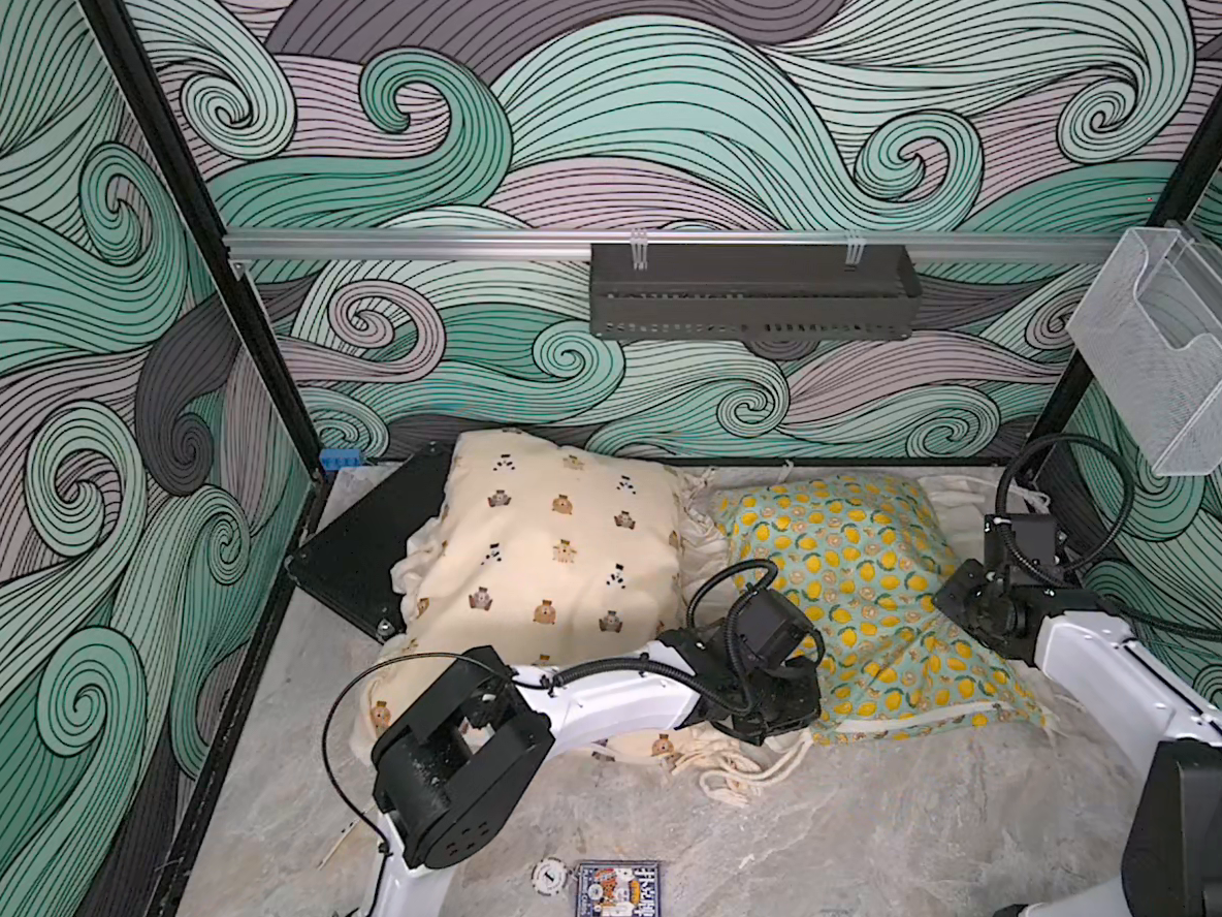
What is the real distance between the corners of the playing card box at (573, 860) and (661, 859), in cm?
9.5
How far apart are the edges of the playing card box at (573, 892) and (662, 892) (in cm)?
9.5
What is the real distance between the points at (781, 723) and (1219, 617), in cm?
55.4
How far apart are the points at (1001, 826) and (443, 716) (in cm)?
69.1
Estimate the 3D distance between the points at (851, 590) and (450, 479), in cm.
55.7
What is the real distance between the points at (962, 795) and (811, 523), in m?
0.379
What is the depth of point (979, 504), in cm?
118.1
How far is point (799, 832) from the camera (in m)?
0.859
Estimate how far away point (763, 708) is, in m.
0.758
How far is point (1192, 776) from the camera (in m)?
0.442
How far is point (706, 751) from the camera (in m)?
0.899
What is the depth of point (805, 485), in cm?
107.2
